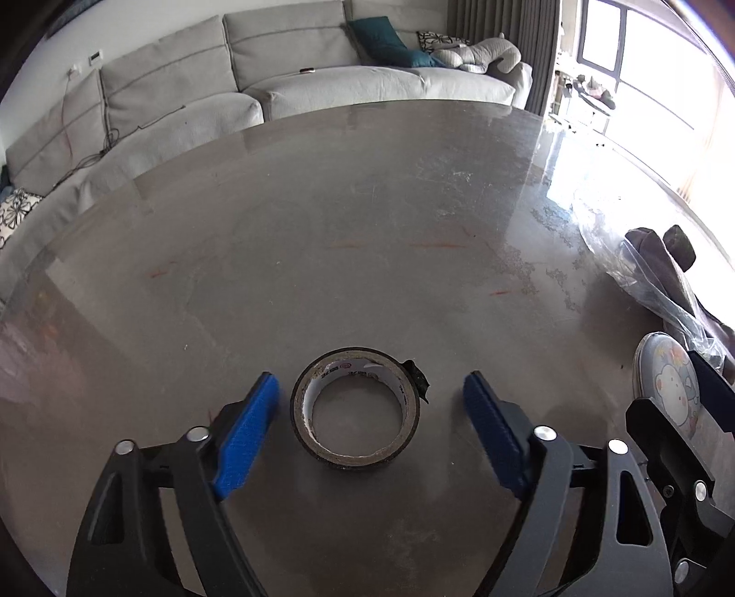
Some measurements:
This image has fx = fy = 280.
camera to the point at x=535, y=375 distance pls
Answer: Roughly 12.1 cm.
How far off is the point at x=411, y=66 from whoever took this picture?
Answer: Roughly 104.2 cm.
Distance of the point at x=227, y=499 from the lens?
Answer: Roughly 8.8 cm.
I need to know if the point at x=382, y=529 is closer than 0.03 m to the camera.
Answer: No.
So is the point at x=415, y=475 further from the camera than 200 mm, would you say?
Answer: No.
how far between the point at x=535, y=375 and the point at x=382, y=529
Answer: Roughly 10.0 cm.
